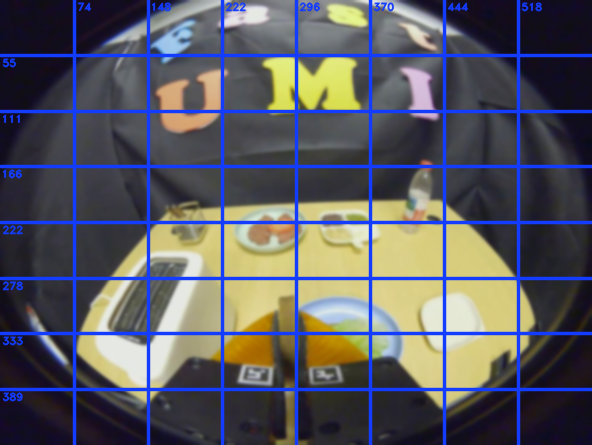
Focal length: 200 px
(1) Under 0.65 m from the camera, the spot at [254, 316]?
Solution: yes
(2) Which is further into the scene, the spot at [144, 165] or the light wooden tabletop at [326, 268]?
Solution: the spot at [144, 165]
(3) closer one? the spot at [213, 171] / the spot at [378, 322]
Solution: the spot at [378, 322]
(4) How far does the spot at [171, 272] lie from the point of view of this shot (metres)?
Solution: 0.216 m
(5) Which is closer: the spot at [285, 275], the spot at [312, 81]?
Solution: the spot at [285, 275]
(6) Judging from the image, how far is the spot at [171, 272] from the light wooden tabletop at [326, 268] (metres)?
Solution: 0.317 m
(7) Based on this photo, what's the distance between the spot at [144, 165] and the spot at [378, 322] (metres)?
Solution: 1.042 m
